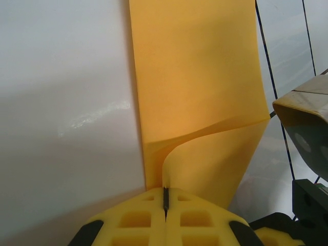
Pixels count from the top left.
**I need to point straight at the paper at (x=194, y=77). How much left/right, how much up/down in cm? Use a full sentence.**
Pointing the fingers straight at the paper at (x=194, y=77) calls for a shift of 1.5 centimetres to the right and 4.7 centimetres up.

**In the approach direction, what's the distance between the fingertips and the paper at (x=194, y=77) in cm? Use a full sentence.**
Along where the gripper points, the separation between its tips and the paper at (x=194, y=77) is 3.8 centimetres.

